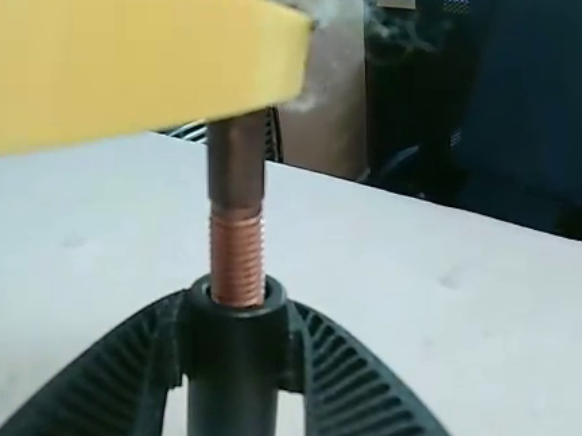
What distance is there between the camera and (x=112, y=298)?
0.354m

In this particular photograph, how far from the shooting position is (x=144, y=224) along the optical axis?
44.0 cm

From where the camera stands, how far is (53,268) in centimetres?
37.7

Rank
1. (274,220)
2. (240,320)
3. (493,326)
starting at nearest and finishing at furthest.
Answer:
(240,320), (493,326), (274,220)

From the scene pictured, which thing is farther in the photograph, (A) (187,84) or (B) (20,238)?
(B) (20,238)

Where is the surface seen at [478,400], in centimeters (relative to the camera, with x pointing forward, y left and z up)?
(29.7, -8.9, -8.7)

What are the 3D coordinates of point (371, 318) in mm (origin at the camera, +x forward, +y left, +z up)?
(347, -45, -57)

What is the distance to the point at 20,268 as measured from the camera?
0.375m

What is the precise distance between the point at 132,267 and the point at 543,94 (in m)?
0.496

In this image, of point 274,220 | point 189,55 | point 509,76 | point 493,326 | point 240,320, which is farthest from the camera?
point 509,76

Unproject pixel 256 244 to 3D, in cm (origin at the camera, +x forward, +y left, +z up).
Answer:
(12.2, 0.7, -0.5)

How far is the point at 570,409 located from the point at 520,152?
464mm

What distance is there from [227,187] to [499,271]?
0.319 meters

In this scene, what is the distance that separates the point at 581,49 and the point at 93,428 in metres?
0.667

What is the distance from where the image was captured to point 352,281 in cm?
37.9

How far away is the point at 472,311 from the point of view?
358mm

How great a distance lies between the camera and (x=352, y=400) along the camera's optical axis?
0.100 metres

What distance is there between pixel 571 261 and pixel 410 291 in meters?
0.118

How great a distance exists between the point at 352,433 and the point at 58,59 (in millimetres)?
66

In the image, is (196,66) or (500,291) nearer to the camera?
(196,66)

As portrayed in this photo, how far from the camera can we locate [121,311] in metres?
0.343

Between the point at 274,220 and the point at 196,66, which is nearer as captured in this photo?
the point at 196,66

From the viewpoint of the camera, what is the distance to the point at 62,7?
6.1 centimetres
